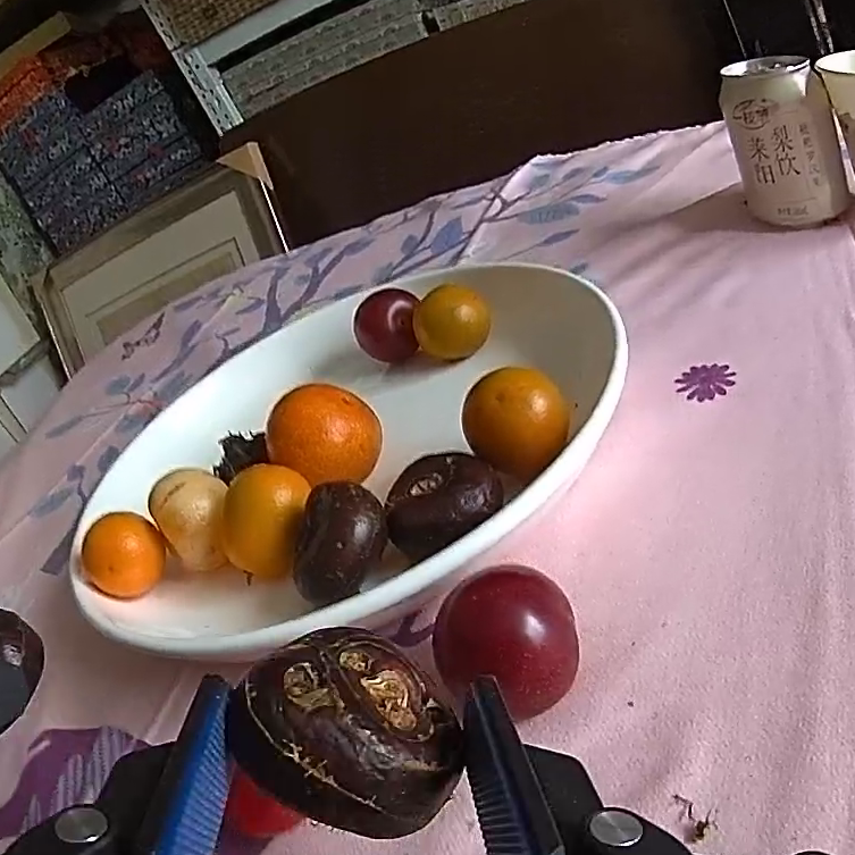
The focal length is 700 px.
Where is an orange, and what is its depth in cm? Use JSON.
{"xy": [325, 434], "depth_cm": 26.2}
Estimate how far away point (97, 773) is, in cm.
24.0
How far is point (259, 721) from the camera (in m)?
0.107
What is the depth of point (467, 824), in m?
0.164
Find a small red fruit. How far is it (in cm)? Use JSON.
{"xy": [382, 320], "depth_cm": 34.1}
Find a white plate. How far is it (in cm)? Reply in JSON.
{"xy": [552, 320], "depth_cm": 29.3}
